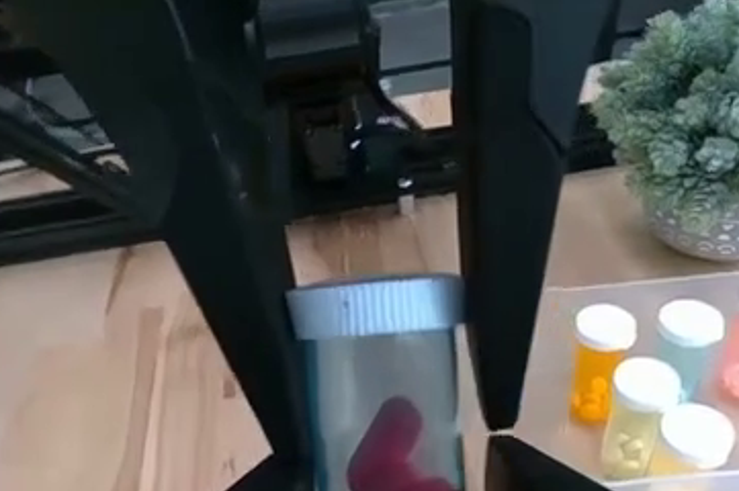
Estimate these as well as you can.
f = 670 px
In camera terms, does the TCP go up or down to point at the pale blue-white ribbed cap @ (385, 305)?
up
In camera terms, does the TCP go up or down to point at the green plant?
up
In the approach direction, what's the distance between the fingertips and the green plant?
26.4 centimeters
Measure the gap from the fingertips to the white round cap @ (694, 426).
20.1 centimeters
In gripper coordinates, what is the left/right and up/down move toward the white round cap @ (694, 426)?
12.7 centimeters right; 6.7 centimeters down
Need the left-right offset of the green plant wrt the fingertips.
18.8 centimeters right
